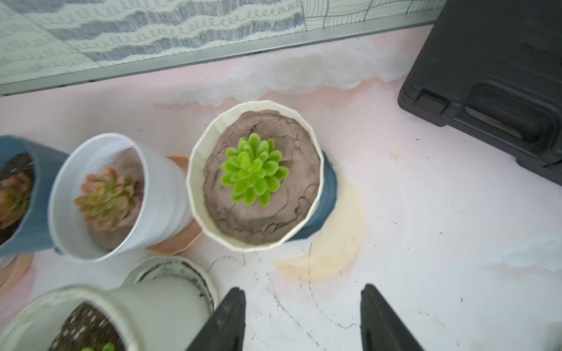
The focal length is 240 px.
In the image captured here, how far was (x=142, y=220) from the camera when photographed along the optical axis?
0.259 metres

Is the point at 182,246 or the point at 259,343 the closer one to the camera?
the point at 259,343

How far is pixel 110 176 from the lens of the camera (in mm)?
280

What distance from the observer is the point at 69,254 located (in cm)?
27.5

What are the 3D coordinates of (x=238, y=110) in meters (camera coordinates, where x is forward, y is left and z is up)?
(0.253, 0.043, 0.064)

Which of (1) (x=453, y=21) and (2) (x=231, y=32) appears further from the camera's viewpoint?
(2) (x=231, y=32)

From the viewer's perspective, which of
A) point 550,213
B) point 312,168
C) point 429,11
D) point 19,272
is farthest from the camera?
point 19,272

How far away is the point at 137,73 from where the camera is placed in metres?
0.475

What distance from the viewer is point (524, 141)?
249 millimetres

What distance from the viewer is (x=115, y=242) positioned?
29.3 cm

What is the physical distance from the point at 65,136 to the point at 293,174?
46.9 cm

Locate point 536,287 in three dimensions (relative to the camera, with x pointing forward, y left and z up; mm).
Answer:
(261, -296, -122)

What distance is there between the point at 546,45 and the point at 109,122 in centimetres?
64.1

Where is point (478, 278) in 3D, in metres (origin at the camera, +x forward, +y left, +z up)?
(0.277, -0.239, -0.115)

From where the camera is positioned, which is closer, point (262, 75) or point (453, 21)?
point (453, 21)

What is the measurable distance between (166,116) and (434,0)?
47.3 cm

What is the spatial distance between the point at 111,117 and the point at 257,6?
1.045 feet

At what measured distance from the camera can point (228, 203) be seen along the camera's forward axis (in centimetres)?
25.6

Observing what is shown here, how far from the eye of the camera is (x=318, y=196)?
0.213m

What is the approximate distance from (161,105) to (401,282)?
45.1 centimetres

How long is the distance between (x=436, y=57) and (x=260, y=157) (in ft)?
0.787

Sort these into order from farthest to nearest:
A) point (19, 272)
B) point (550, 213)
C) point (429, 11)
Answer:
point (19, 272) → point (429, 11) → point (550, 213)

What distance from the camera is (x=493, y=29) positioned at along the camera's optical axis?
0.256 meters
